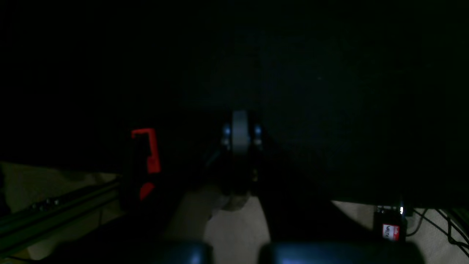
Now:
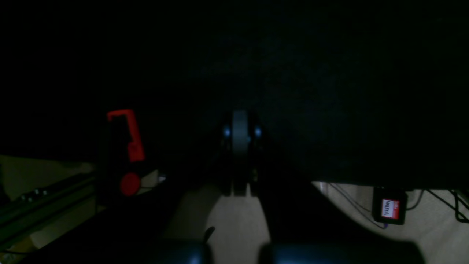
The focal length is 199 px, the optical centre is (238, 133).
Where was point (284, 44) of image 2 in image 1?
[282, 82]
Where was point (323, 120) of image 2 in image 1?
[313, 143]
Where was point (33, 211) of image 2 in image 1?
[44, 219]
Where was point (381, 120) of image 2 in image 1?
[359, 145]
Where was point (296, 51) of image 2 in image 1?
[291, 88]
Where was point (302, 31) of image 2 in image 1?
[296, 73]
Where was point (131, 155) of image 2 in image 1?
[149, 167]
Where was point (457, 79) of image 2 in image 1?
[415, 115]
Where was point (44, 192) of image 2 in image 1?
[56, 201]
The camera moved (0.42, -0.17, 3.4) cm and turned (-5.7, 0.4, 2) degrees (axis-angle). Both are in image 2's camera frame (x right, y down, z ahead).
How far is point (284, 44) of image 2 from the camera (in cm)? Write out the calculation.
In image 1: (282, 82)
Lens distortion: small
With the camera's turn undone = (282, 82) rotated by (5.7, -0.4, -2) degrees = (280, 59)
Shift in y = 59 − 44 = 15 px
Pixels from centre = 59 − 133 = -74 px
Depth = (focal length × move down − pixels from centre × move ahead) / shift = (199 × (-0.17) − (-74) × 3.4) / 15 = (-33.83 − (-251.6)) / 15 = 217.77 / 15 = 14.5 cm
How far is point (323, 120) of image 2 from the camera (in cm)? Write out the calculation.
In image 1: (313, 143)
Lens distortion: small
With the camera's turn undone = (313, 143) rotated by (5.7, -0.4, -2) degrees = (311, 121)
Shift in x = 311 − 323 = -12 px
Pixels from centre = 311 − 238 = 73 px
Depth = (focal length × move right − pixels from centre × move ahead) / shift = (199 × 0.42 − 73 × 3.4) / (-12) = (83.58 − 248.2) / (-12) = -164.62 / (-12) = 13.7 cm
